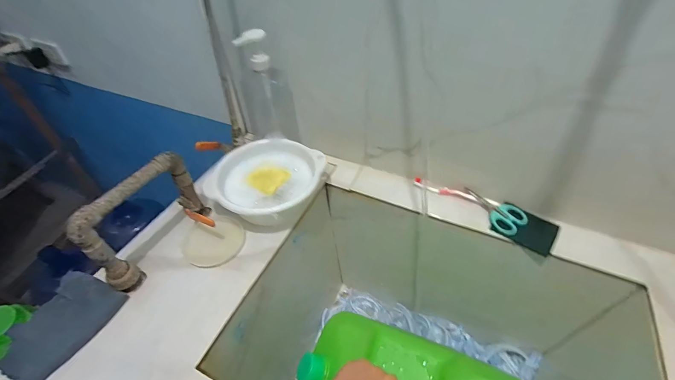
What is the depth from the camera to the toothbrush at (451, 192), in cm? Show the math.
Opposite edges: (414, 181), (495, 206)
Real span parallel to the image plane ≈ 17.3 cm
Span in pixels = √((495 - 414)² + (206 - 181)²) = 85 px
Focal length ≈ 320 px
Depth = focal length × real span / span in pixels = 320 × 17.3 / 85 = 65.1 cm
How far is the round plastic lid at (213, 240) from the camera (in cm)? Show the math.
Opposite edges: (183, 241), (245, 241)
Real span parallel to the image plane ≈ 11.5 cm
Span in pixels = 245 - 183 = 62 px
Depth = focal length × real span / span in pixels = 320 × 11.5 / 62 = 59.4 cm
